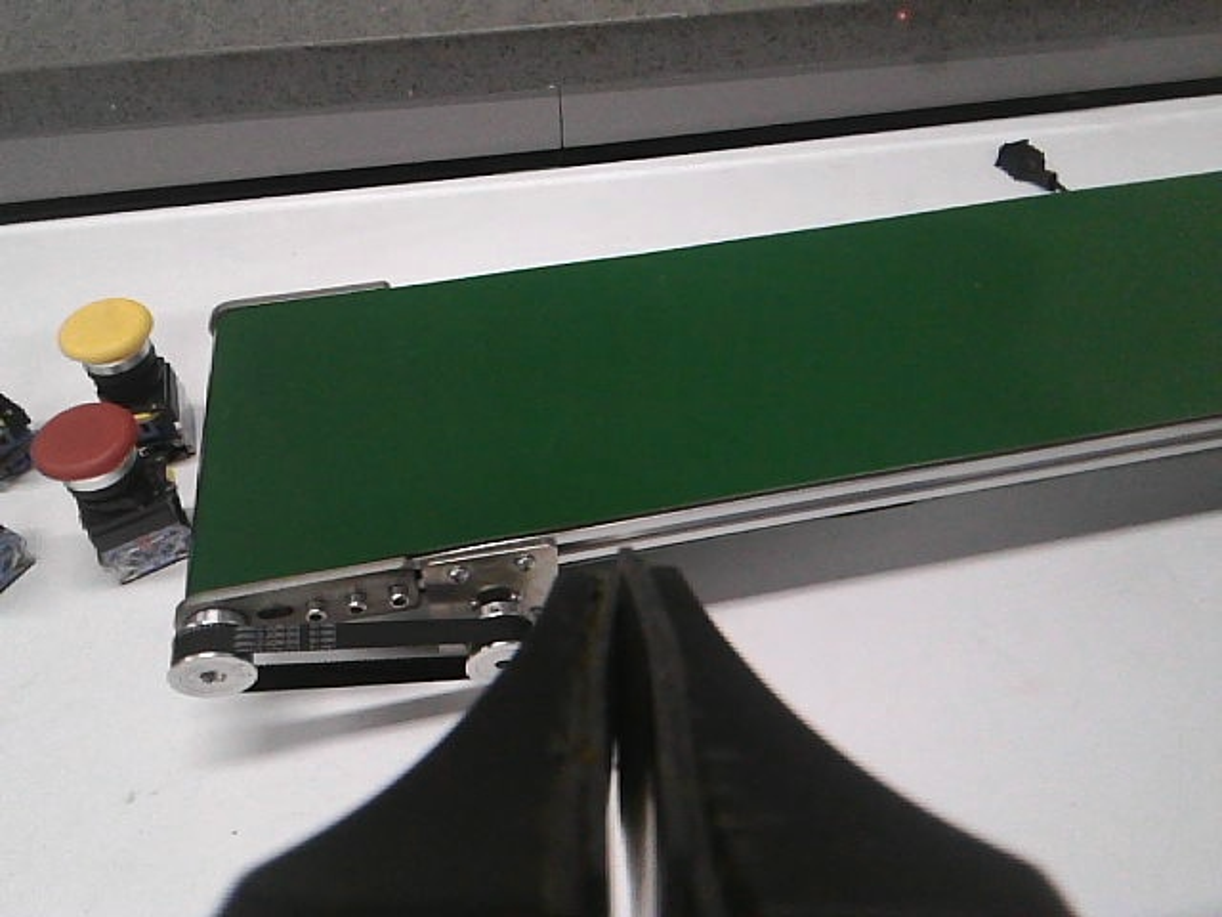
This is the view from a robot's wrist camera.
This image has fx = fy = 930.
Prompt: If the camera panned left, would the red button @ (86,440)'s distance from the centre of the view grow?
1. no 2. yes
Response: 1

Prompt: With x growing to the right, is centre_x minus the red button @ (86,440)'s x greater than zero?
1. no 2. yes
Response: 2

